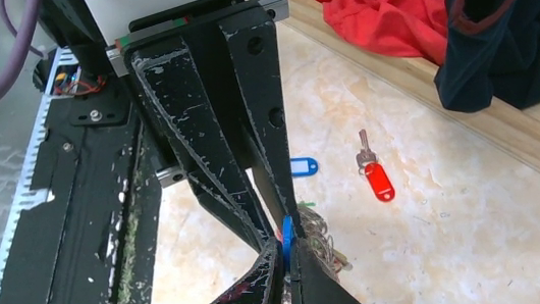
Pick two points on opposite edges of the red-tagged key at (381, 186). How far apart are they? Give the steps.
True size ≈ 4.9 cm
Edge pixels: (370, 163), (389, 201)
Size in pixels = √((389 − 370)² + (201 − 163)²) = 42 px
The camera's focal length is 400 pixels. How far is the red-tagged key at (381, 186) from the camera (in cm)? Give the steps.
Depth = focal length × true size ÷ size in pixels = 400 × 4.9 ÷ 42 = 46.7 cm
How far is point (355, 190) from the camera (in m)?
0.444
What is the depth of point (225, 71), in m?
0.177
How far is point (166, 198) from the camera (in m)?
0.446
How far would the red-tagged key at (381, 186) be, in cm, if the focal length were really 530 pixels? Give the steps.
Depth = focal length × true size ÷ size in pixels = 530 × 4.9 ÷ 42 = 61.8 cm
